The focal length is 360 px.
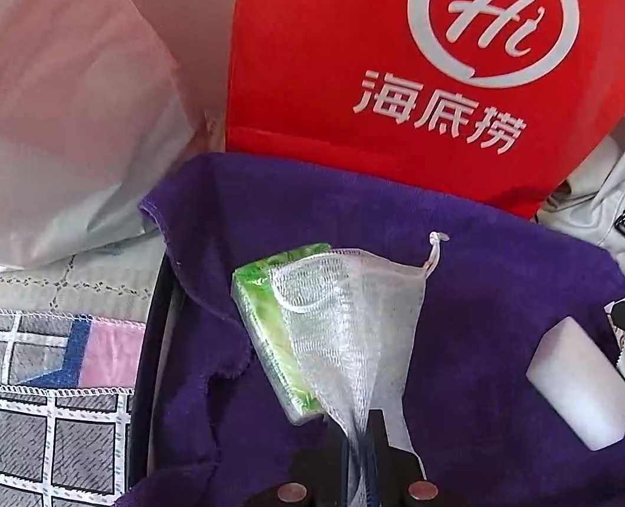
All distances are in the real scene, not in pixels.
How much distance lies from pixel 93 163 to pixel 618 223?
361 mm

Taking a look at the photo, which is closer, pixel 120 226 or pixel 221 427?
pixel 221 427

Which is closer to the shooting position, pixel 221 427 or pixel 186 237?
pixel 221 427

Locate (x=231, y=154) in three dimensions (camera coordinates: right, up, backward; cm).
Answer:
(-4.6, 5.8, -19.8)

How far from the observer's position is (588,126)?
0.544 ft

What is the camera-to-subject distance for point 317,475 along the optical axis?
2.96 inches

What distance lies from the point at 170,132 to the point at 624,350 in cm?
32.5

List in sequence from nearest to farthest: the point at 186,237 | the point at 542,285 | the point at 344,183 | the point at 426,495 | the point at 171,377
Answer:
the point at 426,495 < the point at 171,377 < the point at 186,237 < the point at 344,183 < the point at 542,285

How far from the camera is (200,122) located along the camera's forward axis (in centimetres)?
20.7

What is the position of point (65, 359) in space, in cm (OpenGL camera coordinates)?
(-13.0, -4.6, -15.0)

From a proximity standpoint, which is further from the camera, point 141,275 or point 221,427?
point 141,275

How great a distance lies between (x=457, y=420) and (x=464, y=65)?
0.603ft

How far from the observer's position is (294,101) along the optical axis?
0.180 meters

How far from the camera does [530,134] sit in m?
0.178

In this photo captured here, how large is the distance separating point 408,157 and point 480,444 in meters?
0.168

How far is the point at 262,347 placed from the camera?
14.7 centimetres

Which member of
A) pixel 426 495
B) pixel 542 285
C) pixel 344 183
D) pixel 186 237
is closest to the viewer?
pixel 426 495

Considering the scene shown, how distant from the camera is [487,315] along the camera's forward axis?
20.8cm

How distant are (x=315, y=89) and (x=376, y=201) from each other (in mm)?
76

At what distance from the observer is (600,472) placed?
15.4 centimetres

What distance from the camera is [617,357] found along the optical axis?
20.1cm

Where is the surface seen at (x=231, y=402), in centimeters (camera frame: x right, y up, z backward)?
(-3.8, -6.4, -14.9)

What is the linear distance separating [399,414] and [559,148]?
7.38 inches
